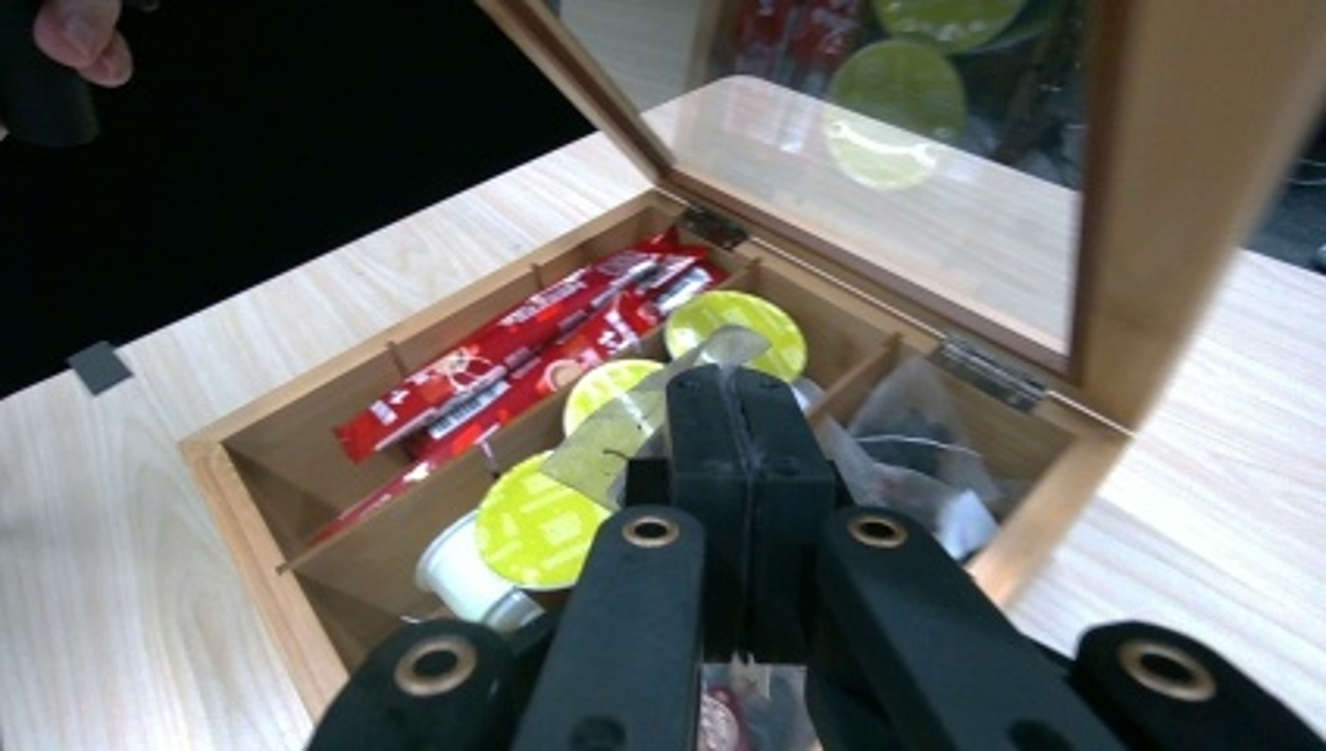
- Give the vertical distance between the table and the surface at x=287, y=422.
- Roughly 6.8 centimetres
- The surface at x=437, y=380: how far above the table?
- Roughly 7.9 centimetres
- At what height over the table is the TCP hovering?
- Roughly 16.6 centimetres
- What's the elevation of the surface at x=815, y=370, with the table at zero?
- Roughly 4.0 centimetres
